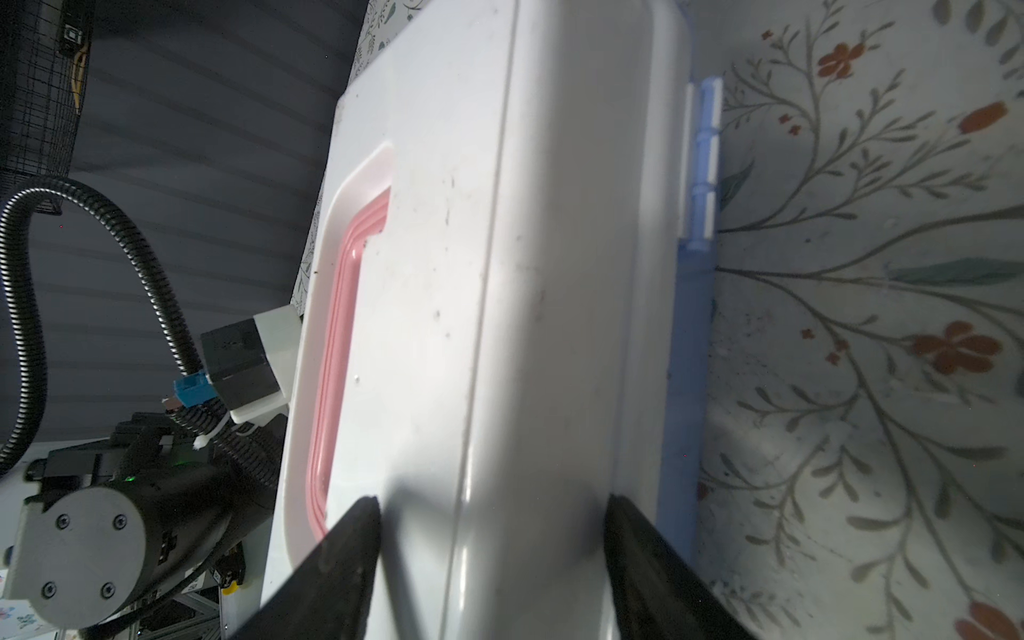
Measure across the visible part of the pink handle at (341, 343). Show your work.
True span ≈ 12.6 cm
Edges: (309, 520), (368, 203)
Span in pixels = √((368 − 309)² + (520 − 203)²) = 322 px
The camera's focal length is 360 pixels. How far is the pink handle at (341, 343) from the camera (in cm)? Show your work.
Distance = focal length × true span ÷ span in pixels = 360 × 12.6 ÷ 322 = 14.1 cm
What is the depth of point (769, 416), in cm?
14.0
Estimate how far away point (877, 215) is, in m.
0.13
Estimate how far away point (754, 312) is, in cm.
14.8
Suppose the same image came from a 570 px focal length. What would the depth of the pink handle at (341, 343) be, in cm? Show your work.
Distance = focal length × true span ÷ span in pixels = 570 × 12.6 ÷ 322 = 22.3 cm
